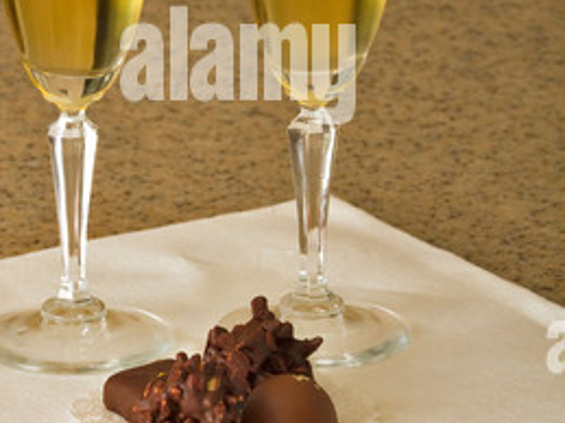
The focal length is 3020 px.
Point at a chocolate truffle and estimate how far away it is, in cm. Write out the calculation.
Pixel: (289, 413)
Edges: (243, 415), (334, 413)
Span in the image = √((334 - 243)² + (415 - 413)²) = 91 px
Physical span ≈ 2.7 cm
Depth = focal length · physical span / span in the image = 3020 · 2.7 / 91 = 89.6 cm
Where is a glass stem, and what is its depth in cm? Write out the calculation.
Pixel: (73, 214)
Edges: (73, 114), (75, 321)
Span in the image = √((75 - 73)² + (321 - 114)²) = 207 px
Physical span ≈ 6.7 cm
Depth = focal length · physical span / span in the image = 3020 · 6.7 / 207 = 97.7 cm
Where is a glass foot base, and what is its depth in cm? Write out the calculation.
Pixel: (339, 328)
Edges: (227, 312), (409, 343)
Span in the image = √((409 - 227)² + (343 - 312)²) = 185 px
Physical span ≈ 6.0 cm
Depth = focal length · physical span / span in the image = 3020 · 6.0 / 185 = 97.9 cm
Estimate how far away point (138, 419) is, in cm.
89.4
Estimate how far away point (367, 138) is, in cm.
120.5
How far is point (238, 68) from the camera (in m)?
1.301
